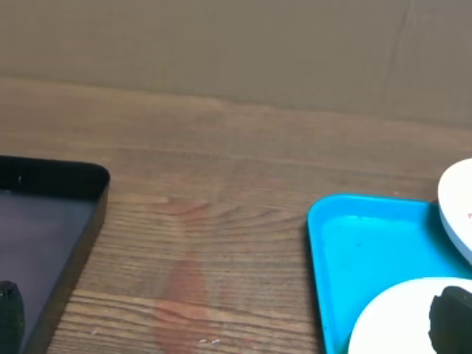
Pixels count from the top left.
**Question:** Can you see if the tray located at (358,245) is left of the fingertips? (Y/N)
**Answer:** N

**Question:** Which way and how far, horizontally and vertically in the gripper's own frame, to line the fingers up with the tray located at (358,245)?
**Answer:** 11.3 cm to the right; 15.8 cm down

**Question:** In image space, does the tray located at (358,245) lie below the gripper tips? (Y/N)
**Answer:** N

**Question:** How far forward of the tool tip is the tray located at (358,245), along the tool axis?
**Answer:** 22.4 cm

